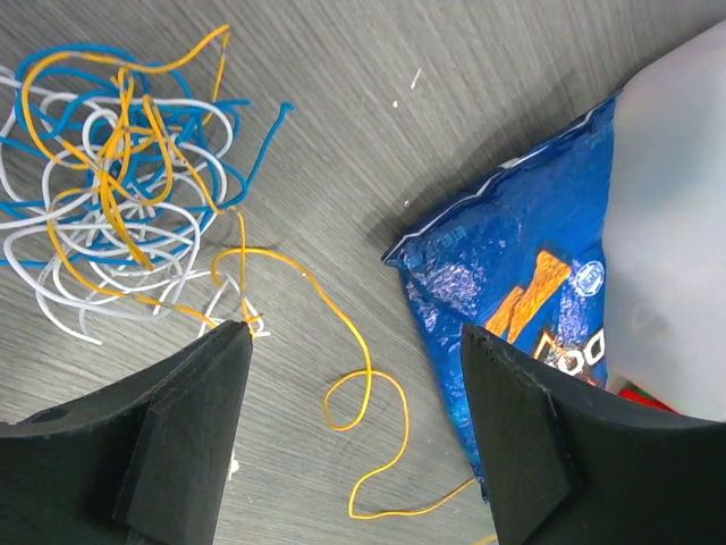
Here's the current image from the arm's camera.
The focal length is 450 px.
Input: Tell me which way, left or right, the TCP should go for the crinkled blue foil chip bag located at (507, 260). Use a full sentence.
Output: Aligning the TCP with the crinkled blue foil chip bag located at (507, 260) requires a shift to the right.
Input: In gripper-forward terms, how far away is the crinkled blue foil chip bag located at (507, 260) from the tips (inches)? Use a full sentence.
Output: To be level with the crinkled blue foil chip bag located at (507, 260), the gripper must still advance 3.7 in.
